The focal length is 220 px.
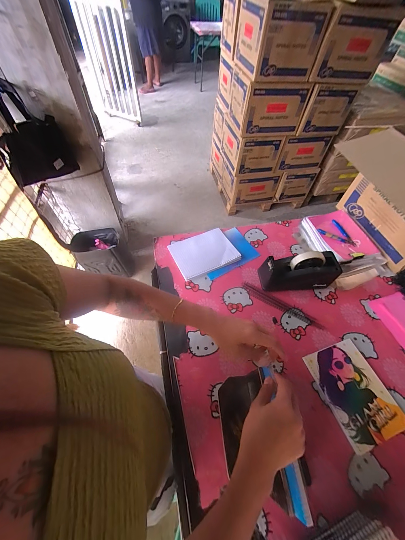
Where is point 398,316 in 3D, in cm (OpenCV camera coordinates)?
(56.5, 13.5, 62.7)

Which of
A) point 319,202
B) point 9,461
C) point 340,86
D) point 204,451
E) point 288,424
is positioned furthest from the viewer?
point 319,202

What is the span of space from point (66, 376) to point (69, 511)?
9.0 cm

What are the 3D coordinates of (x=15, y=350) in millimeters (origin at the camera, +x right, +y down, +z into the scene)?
(-150, 64, 174)

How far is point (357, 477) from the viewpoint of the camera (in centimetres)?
42.5

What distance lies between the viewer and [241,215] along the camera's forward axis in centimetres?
221.3

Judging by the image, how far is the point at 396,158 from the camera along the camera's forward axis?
24.96 inches

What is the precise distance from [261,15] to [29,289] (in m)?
1.70

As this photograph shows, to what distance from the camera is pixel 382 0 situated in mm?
1117

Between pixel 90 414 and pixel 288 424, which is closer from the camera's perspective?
pixel 90 414

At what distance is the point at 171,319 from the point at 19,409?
27.2 cm

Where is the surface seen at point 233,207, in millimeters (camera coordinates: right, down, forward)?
(297, -601, 2107)

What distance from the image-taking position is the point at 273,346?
0.38 m

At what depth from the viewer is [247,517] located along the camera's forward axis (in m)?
0.26

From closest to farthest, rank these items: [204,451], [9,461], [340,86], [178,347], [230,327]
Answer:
[9,461], [230,327], [204,451], [178,347], [340,86]

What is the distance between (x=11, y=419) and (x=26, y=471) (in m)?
0.04

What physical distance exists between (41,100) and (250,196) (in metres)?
1.58

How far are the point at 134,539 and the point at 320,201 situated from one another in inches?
107.05

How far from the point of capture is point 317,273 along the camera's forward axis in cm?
59.5

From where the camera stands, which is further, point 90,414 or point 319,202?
point 319,202

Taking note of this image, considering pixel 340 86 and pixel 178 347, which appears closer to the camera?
pixel 178 347

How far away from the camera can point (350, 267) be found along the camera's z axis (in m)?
0.72

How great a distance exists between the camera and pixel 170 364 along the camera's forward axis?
52.4cm
